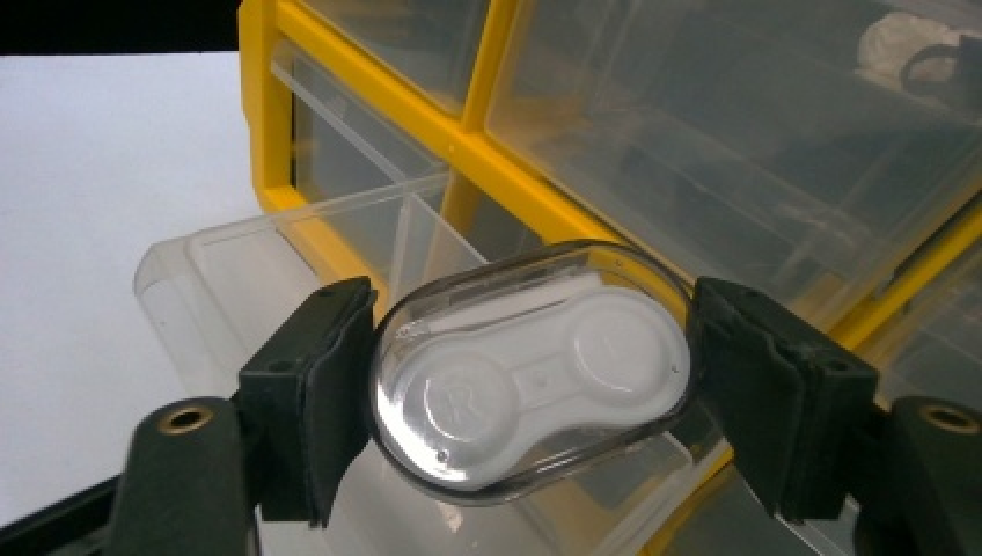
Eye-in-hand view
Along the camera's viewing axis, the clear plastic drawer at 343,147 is 0.224 m out.
